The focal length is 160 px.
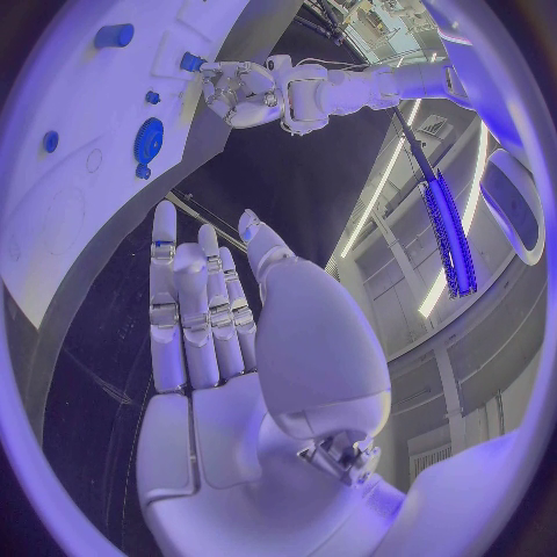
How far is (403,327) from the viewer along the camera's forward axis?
1.952 meters

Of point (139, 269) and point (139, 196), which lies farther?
point (139, 269)

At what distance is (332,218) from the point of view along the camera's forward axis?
4.293 ft

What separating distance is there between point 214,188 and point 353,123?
1.223m

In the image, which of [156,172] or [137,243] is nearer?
[156,172]

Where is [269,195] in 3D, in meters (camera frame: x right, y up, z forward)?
(-0.028, 0.493, 1.104)

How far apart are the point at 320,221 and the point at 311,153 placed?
461 mm

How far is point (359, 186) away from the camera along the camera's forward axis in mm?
1229

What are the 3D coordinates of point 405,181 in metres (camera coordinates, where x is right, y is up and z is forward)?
(2.768, 1.626, 2.354)

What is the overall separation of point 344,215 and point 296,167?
584 millimetres

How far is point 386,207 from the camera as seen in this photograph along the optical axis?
2875 mm

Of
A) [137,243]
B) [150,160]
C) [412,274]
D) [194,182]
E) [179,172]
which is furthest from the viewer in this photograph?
[412,274]

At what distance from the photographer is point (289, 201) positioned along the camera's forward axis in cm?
115.7

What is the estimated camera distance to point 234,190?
1019 mm

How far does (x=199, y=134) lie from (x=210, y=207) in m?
0.734

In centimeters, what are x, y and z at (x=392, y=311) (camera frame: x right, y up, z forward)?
(198.2, -44.5, 214.4)

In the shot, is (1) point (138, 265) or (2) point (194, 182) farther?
(2) point (194, 182)

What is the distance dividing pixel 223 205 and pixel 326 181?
83.3 centimetres

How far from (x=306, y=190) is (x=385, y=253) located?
221.8 cm

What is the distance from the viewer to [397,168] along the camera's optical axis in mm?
2367

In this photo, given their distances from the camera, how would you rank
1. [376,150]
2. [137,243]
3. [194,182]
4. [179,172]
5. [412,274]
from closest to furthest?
[179,172], [137,243], [194,182], [376,150], [412,274]

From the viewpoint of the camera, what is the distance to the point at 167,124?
0.614 ft

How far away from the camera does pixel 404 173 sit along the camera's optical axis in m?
2.290
